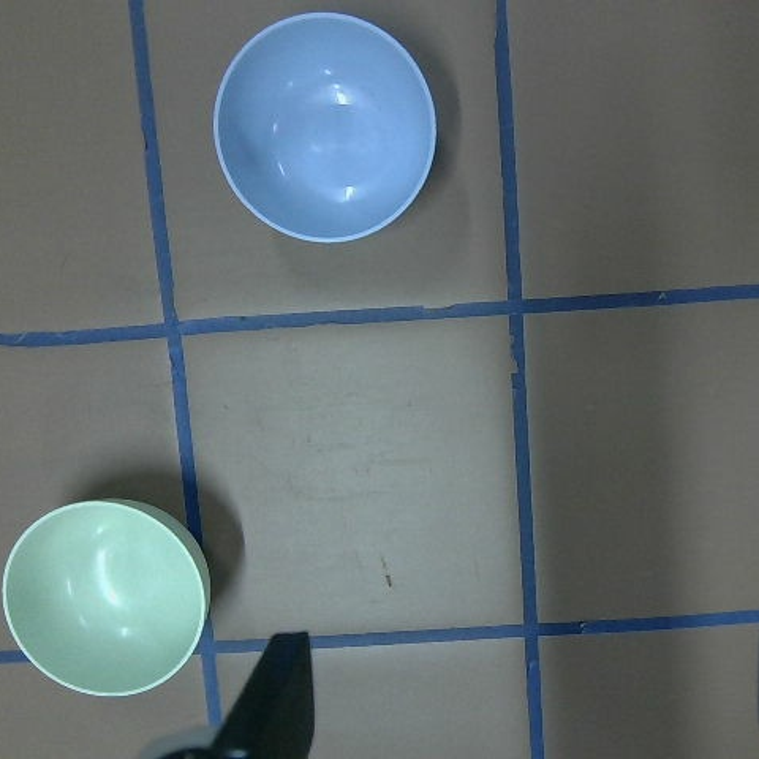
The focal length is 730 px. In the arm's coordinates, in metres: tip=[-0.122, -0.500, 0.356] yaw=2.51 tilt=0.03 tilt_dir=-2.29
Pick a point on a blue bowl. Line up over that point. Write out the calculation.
Blue bowl: at (323, 127)
Going straight down, the gripper lands at: (494, 418)
Gap right in the image ≈ -0.109 m
Gap up in the image ≈ 0.200 m
Image right, in the arm's axes = (cos(yaw), sin(yaw)) = (cos(2.51), sin(2.51)) = (-0.807, 0.590)
Image up, in the arm's axes = (-sin(yaw), cos(yaw)) = (-0.590, -0.807)
Move = gap right × image right + gap up × image up = -0.109 × (-0.807, 0.590) + 0.200 × (-0.590, -0.807) = (-0.030, -0.226) m
Goal = tip + move = (-0.122, -0.500) + (-0.030, -0.226) = (-0.152, -0.726) m
Length of the move = √((-0.030)² + (-0.226)²) = 0.228 m
Lined up already (within 0.02 m)? 0.228 ≥ 0.02, so no
